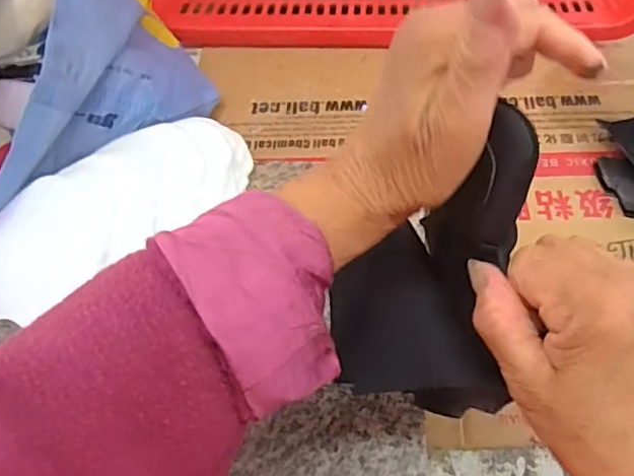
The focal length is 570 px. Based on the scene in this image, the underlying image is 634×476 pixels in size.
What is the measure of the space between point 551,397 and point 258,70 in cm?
48.6

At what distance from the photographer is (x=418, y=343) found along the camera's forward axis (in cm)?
30.1

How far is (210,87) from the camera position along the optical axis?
56.1 centimetres

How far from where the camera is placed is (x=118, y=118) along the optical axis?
0.510m

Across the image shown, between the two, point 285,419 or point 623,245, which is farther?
point 623,245

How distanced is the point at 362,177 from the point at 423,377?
0.382ft

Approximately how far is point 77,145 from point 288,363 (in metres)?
0.331

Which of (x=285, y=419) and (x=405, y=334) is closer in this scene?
(x=405, y=334)

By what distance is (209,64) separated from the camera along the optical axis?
2.058ft

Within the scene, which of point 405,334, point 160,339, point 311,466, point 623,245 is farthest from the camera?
point 623,245

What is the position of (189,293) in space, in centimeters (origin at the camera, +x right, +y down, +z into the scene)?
(-4.7, 2.1, 22.9)

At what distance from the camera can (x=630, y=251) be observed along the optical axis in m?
0.459

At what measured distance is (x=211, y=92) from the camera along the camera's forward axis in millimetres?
563

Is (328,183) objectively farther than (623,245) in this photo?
No

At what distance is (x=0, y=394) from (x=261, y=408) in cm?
9.3

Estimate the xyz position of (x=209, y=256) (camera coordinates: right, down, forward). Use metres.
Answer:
(-0.040, 0.007, 0.233)

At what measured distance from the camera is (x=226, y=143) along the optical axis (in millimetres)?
477

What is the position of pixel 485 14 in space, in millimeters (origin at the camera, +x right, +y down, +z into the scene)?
(57, -75, 185)

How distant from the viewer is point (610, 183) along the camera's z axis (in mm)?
485

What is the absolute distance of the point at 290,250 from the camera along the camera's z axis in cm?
23.6

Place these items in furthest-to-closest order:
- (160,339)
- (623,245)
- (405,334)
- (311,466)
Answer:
(623,245)
(311,466)
(405,334)
(160,339)

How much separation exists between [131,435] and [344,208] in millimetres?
116

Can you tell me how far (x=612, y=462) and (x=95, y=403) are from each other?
0.603 ft
